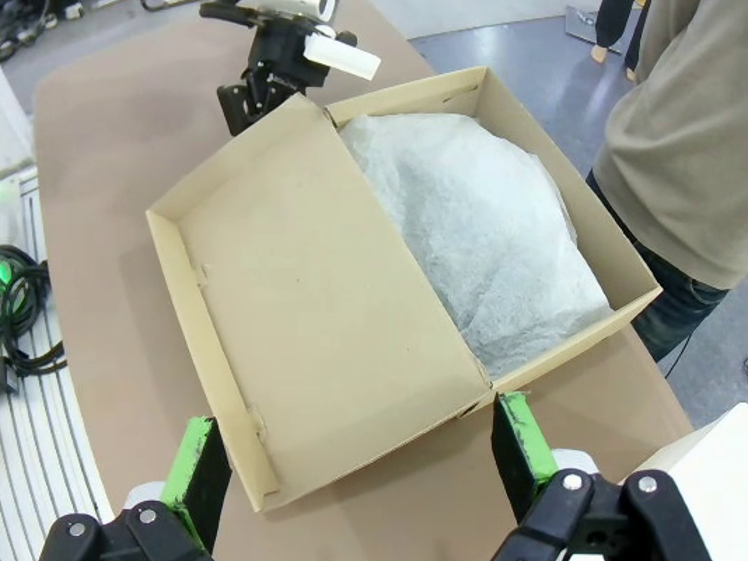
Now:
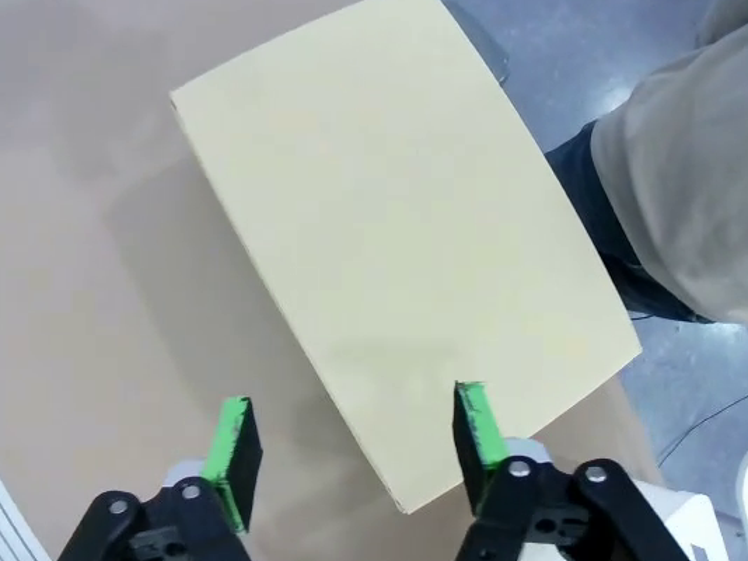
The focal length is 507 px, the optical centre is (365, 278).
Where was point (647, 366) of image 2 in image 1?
hidden
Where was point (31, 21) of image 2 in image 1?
[189, 80]
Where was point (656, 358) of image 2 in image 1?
hidden
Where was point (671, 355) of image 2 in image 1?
hidden
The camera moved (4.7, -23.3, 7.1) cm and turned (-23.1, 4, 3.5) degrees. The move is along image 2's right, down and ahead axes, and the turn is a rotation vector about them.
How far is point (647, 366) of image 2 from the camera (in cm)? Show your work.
In image 1: hidden, so can't triangulate
Depth ≈ 135.3 cm
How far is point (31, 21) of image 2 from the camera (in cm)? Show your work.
In image 1: (189, 80)
Lens distortion: too large to triangulate
Depth ≈ 43.3 cm
